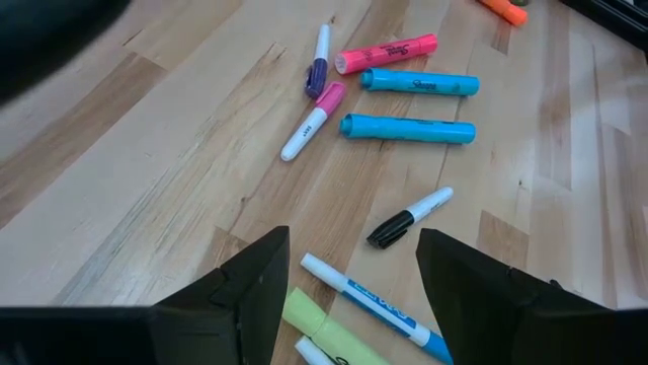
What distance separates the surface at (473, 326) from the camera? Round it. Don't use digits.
eight centimetres
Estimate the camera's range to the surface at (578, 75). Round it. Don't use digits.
forty-two centimetres
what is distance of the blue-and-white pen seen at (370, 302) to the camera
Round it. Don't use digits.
twenty centimetres
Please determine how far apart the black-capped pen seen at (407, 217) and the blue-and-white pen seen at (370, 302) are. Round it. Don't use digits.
seven centimetres
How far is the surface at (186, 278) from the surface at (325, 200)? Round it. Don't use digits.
ten centimetres
